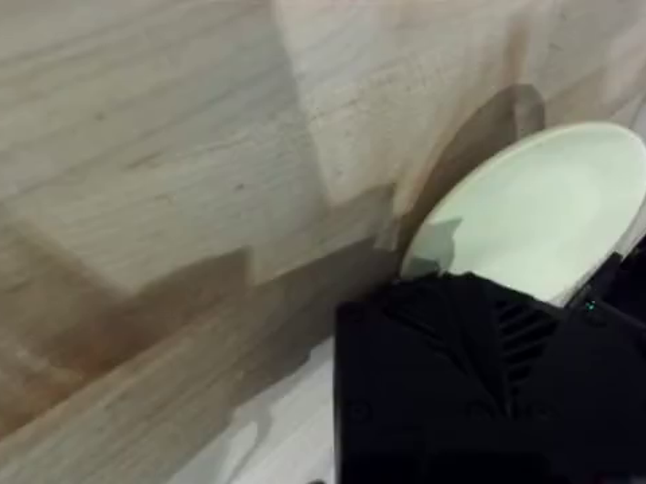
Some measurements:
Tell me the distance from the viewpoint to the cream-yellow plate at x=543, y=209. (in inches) 7.7 in
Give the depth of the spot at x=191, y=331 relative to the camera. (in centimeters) 12.8 cm
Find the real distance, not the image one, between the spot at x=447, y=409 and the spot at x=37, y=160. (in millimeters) 109 mm
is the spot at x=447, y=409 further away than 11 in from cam no
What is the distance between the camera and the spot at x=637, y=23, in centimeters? 25.4 cm
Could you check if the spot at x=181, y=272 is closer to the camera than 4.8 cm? no
